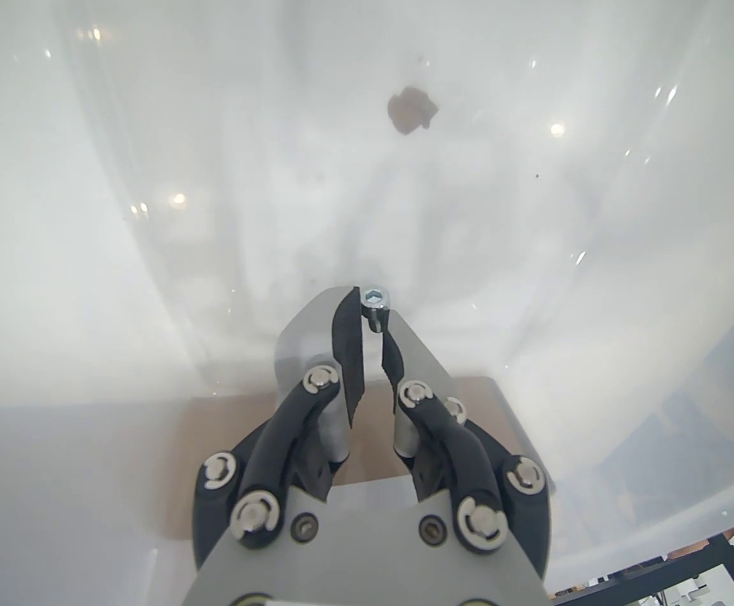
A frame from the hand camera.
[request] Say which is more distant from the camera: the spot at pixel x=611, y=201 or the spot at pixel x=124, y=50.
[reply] The spot at pixel x=611, y=201
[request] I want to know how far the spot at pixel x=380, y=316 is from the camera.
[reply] About 12.8 centimeters
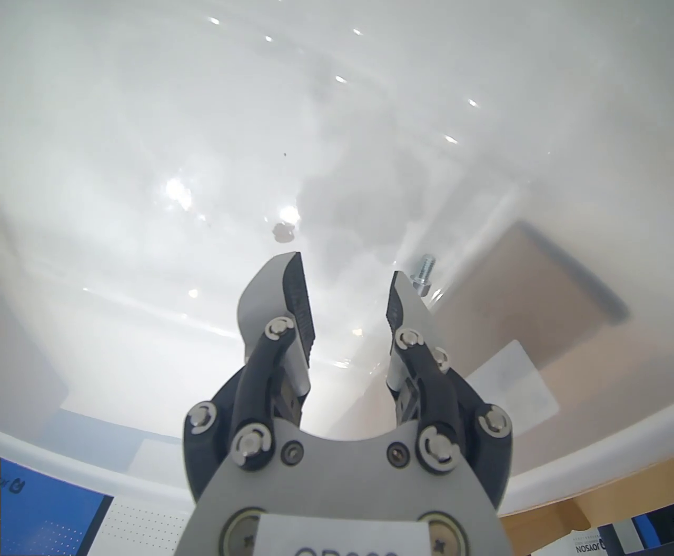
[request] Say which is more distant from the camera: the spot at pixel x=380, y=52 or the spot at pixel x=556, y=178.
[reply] The spot at pixel x=556, y=178
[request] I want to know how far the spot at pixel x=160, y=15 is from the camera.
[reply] About 8.0 centimeters
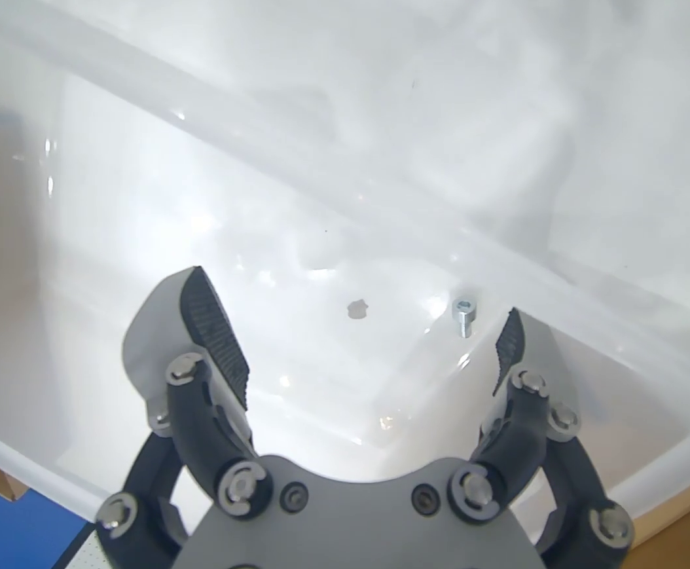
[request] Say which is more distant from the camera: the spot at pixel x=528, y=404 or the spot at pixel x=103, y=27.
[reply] The spot at pixel x=103, y=27
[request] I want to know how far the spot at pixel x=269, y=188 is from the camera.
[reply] About 15.6 centimeters
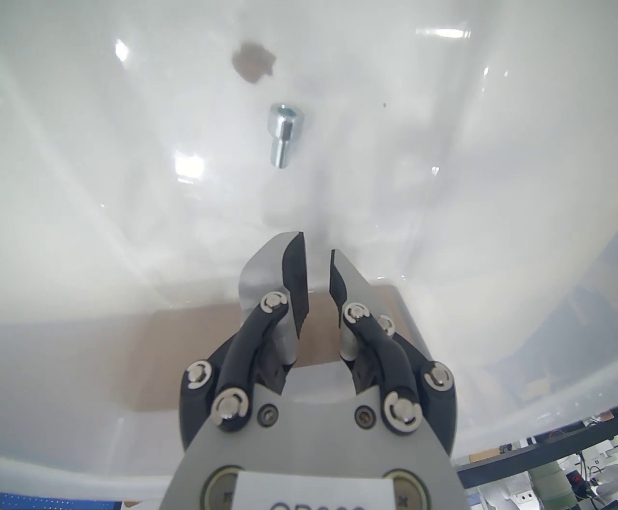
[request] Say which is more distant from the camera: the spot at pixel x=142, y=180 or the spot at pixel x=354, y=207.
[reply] The spot at pixel x=354, y=207
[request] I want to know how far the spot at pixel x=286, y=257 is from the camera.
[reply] About 11.4 centimeters
